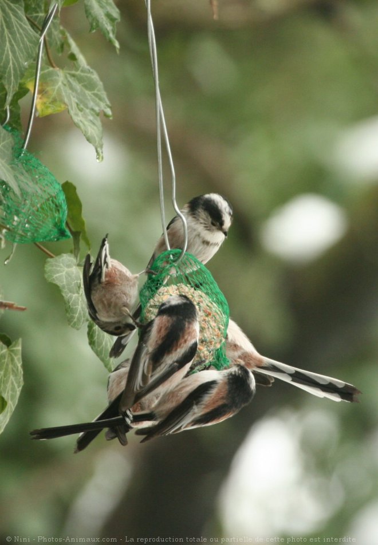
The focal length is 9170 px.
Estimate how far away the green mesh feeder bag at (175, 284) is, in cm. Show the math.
Edge pixels: (189, 254), (189, 373)
Physical size ≈ 6.9 cm
Apparent size = 373 - 254 = 119 px
Depth = focal length · physical size / apparent size = 9170 · 6.9 / 119 = 531.7 cm
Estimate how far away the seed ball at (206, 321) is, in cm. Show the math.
Edge pixels: (157, 291), (218, 349)
Physical size ≈ 4.9 cm
Apparent size = √((218 - 157)² + (349 - 291)²) = 84 px
Depth = focal length · physical size / apparent size = 9170 · 4.9 / 84 = 534.9 cm
